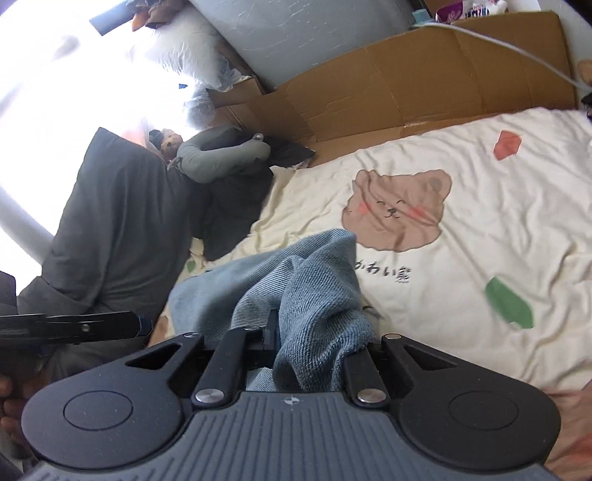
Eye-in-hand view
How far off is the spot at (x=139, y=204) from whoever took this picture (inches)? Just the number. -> 26.5
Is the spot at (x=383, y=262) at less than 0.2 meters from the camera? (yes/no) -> no
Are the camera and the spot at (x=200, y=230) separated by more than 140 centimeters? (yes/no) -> no
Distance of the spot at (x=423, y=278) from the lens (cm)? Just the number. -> 32.9
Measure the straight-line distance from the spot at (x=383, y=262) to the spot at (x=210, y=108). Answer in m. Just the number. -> 0.720
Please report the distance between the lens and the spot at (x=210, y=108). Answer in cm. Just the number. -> 76.5
